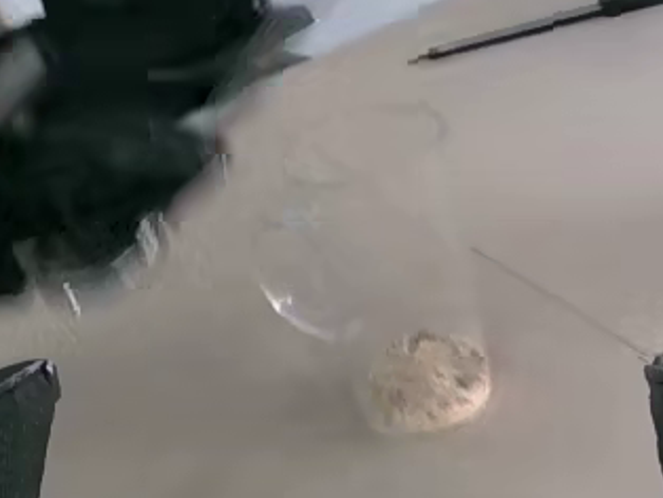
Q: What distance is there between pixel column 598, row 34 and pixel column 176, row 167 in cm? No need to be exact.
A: Roughly 49 cm
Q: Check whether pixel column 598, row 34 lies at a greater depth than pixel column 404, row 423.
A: Yes
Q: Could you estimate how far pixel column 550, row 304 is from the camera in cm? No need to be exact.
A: Roughly 39 cm
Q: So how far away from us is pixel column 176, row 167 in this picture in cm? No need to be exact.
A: Roughly 23 cm
